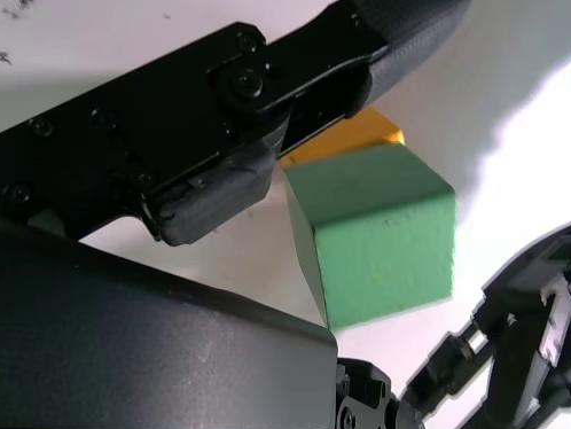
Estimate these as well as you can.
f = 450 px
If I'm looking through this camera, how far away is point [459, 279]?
36.9 cm or so.
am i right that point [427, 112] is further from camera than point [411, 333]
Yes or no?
No
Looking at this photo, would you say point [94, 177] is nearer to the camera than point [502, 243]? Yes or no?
Yes
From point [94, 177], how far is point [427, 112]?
Approximately 25.6 cm.
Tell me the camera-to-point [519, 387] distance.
20.5 cm from the camera.
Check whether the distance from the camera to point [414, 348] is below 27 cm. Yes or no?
No
